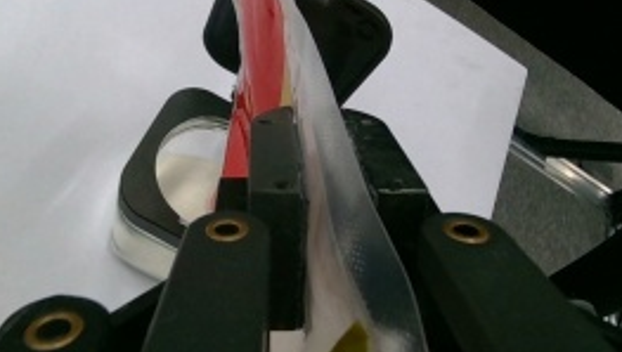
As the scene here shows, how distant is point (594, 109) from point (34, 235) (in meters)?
1.674

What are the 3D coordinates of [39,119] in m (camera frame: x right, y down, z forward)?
(-0.162, -0.034, 0.290)

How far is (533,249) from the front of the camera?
1327 mm

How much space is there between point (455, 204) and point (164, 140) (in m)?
0.238

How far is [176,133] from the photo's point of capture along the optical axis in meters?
0.237

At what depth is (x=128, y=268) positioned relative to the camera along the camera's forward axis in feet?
0.919

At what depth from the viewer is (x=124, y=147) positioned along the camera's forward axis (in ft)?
1.000

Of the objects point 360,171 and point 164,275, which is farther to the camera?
point 164,275

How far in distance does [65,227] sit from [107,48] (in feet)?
0.410

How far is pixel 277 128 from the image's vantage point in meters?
0.105

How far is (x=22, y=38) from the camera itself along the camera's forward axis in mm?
304

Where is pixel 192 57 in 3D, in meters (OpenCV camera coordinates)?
(-0.083, -0.083, 0.349)

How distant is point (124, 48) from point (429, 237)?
30.6 centimetres

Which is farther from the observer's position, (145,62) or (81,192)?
(145,62)

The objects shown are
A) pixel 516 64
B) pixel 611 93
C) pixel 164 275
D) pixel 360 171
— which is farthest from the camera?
pixel 611 93

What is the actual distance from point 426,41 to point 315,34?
26.5 centimetres

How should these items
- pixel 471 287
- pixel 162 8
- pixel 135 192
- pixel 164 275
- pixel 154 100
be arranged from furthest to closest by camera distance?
pixel 162 8
pixel 154 100
pixel 164 275
pixel 135 192
pixel 471 287

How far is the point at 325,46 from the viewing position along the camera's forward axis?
0.691 feet

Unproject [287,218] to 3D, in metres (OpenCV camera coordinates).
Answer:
(-0.004, 0.007, 0.084)

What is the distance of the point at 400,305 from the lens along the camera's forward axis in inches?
3.04

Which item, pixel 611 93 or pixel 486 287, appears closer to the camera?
pixel 486 287

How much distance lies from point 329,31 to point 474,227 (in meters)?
0.144

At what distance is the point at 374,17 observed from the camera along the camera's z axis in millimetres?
198
